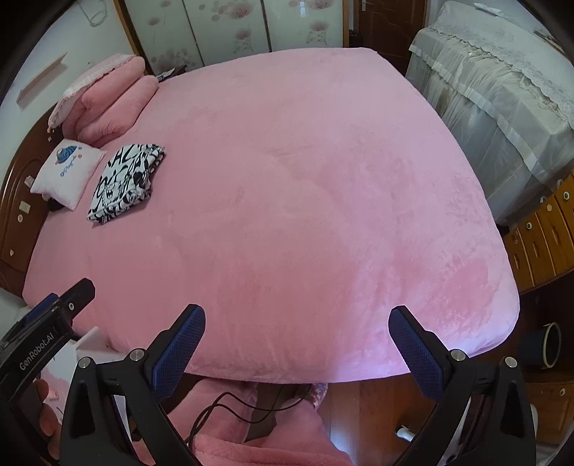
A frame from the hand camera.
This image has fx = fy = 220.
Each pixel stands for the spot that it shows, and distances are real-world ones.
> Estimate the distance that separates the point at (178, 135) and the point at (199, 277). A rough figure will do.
627 millimeters
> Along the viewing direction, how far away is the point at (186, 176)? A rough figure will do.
579 millimeters
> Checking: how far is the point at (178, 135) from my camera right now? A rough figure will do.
707 millimeters
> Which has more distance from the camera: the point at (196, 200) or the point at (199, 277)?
the point at (196, 200)
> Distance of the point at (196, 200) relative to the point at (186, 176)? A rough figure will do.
119 millimeters
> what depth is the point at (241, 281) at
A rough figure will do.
431 millimeters
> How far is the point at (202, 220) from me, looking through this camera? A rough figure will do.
502 millimeters
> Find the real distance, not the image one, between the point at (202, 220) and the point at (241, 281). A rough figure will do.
192 millimeters
